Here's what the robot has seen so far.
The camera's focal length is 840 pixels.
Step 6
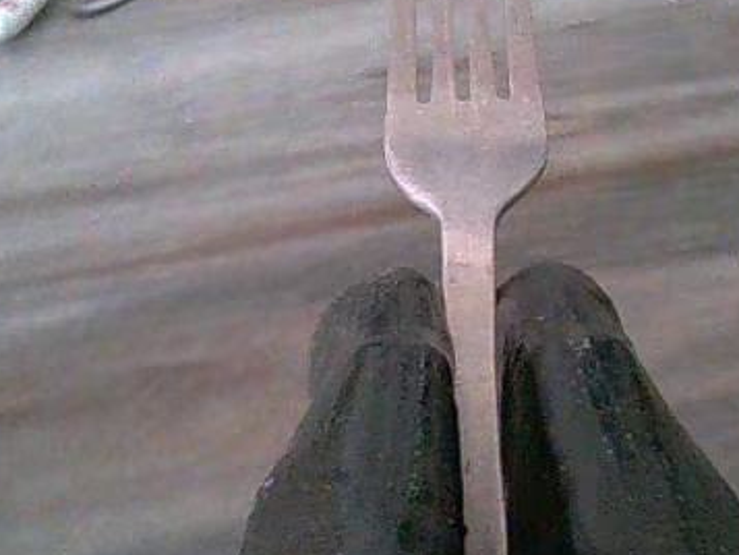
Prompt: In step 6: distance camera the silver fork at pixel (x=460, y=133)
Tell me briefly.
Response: I'd say 12.0 cm.

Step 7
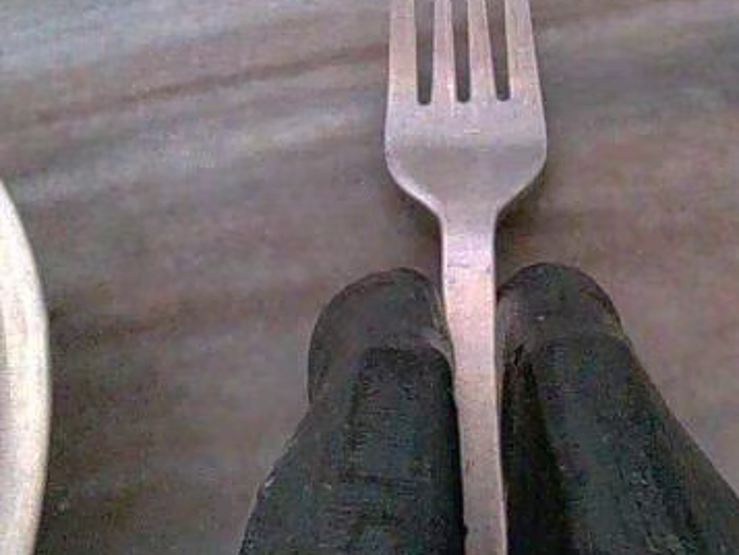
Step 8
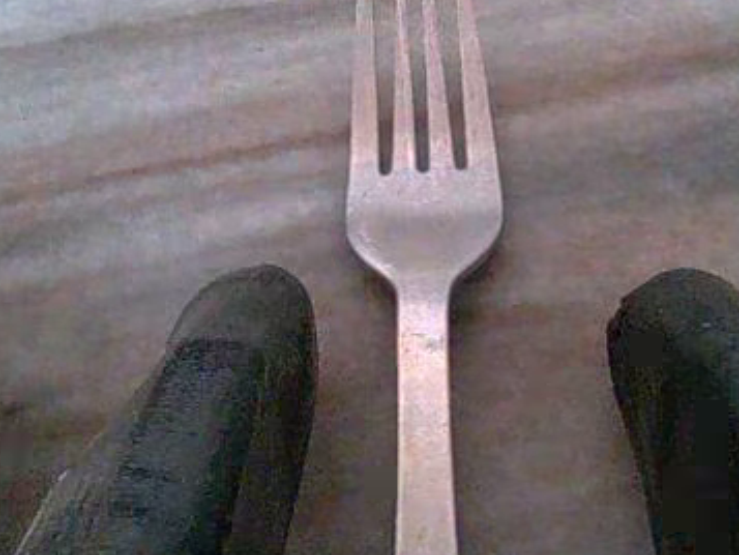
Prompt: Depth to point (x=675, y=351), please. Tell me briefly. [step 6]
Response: I'd estimate 16.9 cm.

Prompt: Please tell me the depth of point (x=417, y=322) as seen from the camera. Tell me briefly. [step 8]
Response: 10.3 cm, roughly.

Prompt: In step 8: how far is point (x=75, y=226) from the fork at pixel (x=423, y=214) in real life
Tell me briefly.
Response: Around 5.1 cm, point to point.

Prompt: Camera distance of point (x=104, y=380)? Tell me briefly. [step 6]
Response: I'd estimate 18.3 cm.

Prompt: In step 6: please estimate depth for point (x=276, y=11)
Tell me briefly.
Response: 30.8 cm or so.

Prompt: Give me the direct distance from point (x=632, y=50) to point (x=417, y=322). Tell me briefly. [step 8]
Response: Roughly 6.1 cm in a straight line.

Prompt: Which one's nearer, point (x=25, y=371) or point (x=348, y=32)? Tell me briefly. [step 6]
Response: The closer one is point (x=25, y=371).

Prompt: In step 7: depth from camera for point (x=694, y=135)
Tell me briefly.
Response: 11.0 cm from the camera.

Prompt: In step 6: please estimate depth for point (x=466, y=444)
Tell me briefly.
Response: 8.6 cm or so.

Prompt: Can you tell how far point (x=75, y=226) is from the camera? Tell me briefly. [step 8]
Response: It's about 12.3 cm away.

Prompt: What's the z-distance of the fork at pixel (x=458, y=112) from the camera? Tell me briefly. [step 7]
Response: I'd say 12.5 cm.

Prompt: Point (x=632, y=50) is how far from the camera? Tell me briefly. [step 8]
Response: 13.0 cm, roughly.

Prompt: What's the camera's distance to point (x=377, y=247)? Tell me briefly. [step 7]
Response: Looks like 10.8 cm.

